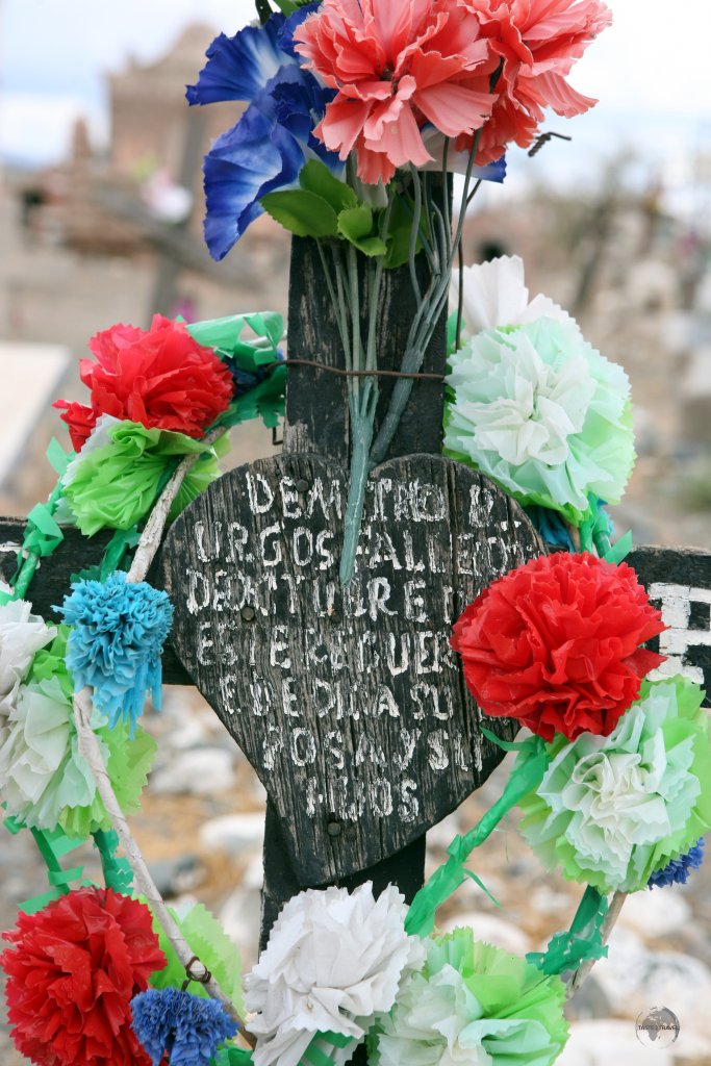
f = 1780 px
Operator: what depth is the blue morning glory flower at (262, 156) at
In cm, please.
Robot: 87.2 centimeters
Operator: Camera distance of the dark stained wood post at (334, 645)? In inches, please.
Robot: 36.0 inches
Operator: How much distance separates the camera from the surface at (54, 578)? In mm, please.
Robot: 940 millimeters
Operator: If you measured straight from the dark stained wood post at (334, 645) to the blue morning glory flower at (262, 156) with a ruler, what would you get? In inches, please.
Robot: 9.8 inches
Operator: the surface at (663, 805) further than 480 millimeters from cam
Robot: yes
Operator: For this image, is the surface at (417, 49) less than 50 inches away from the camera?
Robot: yes
